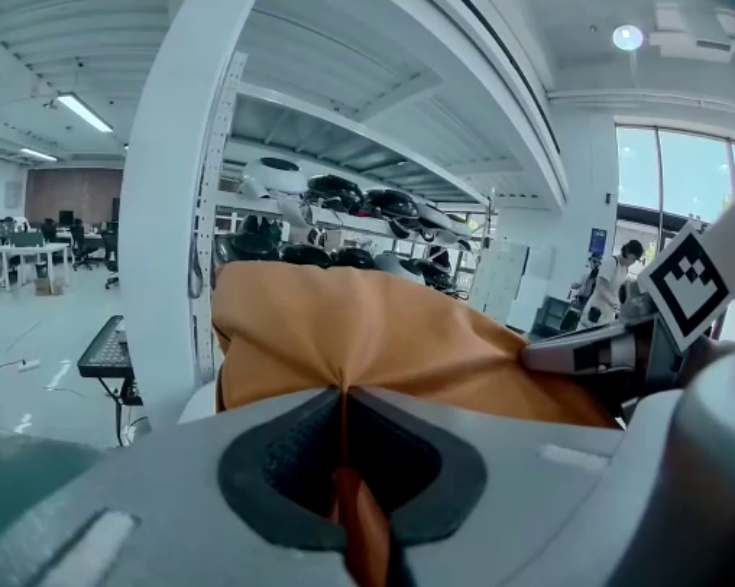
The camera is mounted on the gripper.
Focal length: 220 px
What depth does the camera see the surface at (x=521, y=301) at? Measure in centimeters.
Estimated at 376.1 centimeters.
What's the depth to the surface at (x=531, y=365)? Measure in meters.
About 0.182 meters from the camera.
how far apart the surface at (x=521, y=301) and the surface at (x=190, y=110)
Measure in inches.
I get 190.2 inches.
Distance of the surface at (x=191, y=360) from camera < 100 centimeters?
yes
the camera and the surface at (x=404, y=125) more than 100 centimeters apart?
yes
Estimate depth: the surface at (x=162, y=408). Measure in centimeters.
Estimated at 56.6 centimeters.
